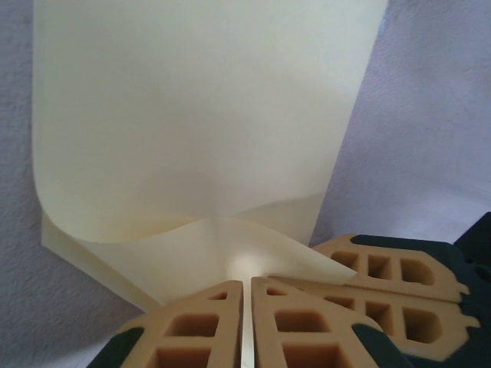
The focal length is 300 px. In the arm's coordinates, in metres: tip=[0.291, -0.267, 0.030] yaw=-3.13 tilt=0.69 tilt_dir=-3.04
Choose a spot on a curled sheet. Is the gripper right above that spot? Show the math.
Curled sheet: pixel (189, 119)
Spot straight below the gripper: (227, 275)
Offset right in the image ≈ -0.009 m
Offset up in the image ≈ 0.053 m
Image right, in the arm's axes = (cos(yaw), sin(yaw)) = (cos(-3.13), sin(-3.13)) = (-1.000, -0.012)
Image up, in the arm's axes = (-sin(yaw), cos(yaw)) = (0.012, -1.000)
Move = offset right × image right + offset up × image up = -0.009 × (-1.000, -0.012) + 0.053 × (0.012, -1.000) = (0.010, -0.053) m
New position = tip + move = (0.291, -0.267) + (0.010, -0.053) = (0.301, -0.320) m
Distance to move = √(0.010² + (-0.053)²) = 0.054 m
Lined up (within 0.02 m)? 0.054 ≥ 0.02, so no
